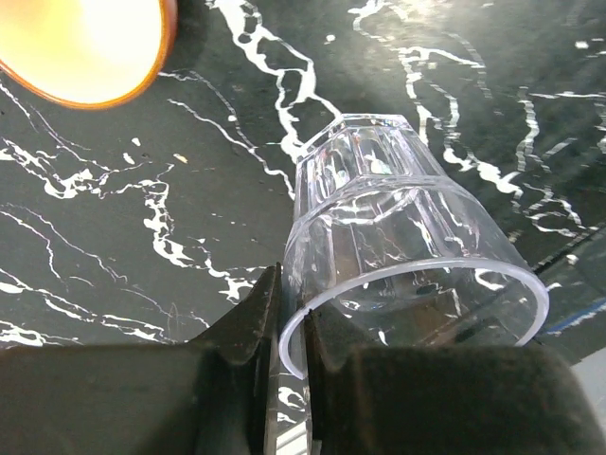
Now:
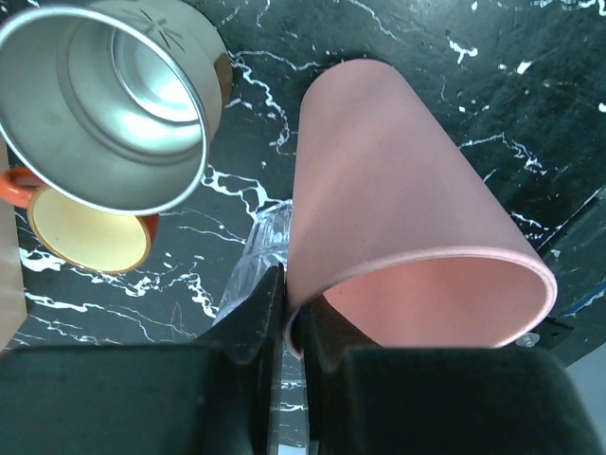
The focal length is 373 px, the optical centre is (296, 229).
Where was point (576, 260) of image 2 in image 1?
[584, 272]
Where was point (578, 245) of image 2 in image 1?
[594, 255]
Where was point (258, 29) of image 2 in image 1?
out of view
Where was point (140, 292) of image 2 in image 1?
[68, 192]
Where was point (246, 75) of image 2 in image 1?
out of view
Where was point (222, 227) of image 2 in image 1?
[232, 118]
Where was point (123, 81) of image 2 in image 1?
out of view
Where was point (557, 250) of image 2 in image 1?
[575, 256]
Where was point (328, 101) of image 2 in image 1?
out of view
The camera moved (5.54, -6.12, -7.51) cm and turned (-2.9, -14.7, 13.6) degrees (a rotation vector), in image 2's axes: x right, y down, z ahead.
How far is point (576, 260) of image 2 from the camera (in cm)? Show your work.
Same point in image 1: (584, 272)
Lens distortion: small
Corrected for the turn = (584, 272) rotated by (2.9, 14.7, -13.6) degrees = (780, 160)
Shift in x = 780 - 576 = 204 px
Pixels from centre = 780 - 296 = 484 px
Depth = (focal length * move right - pixels from centre * move ahead) / shift = (373 * 5.54 - 484 * (-7.51)) / 204 = (2066.42 - (-3634.84)) / 204 = 5701.26 / 204 = 27.9 cm
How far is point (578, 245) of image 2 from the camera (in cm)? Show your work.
Same point in image 1: (594, 255)
Lens distortion: small
Corrected for the turn = (594, 255) rotated by (2.9, 14.7, -13.6) degrees = (792, 135)
Shift in x = 792 - 578 = 214 px
Pixels from centre = 792 - 296 = 496 px
Depth = (focal length * move right - pixels from centre * move ahead) / shift = (373 * 5.54 - 496 * (-7.51)) / 214 = (2066.42 - (-3724.96)) / 214 = 5791.38 / 214 = 27.1 cm
